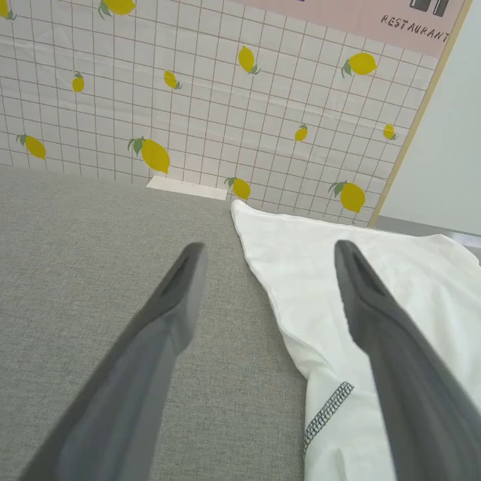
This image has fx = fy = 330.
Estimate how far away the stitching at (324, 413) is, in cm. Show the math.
True size ≈ 4.8 cm
Edge pixels: (304, 442), (347, 383)
Size in pixels = sqrt((347 - 304)^2 + (442 - 383)^2) = 73 px
Depth = focal length * true size / size in pixels = 330 * 4.8 / 73 = 21.7 cm
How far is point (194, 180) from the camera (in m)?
0.971
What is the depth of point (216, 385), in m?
0.223
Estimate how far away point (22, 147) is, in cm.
92.0
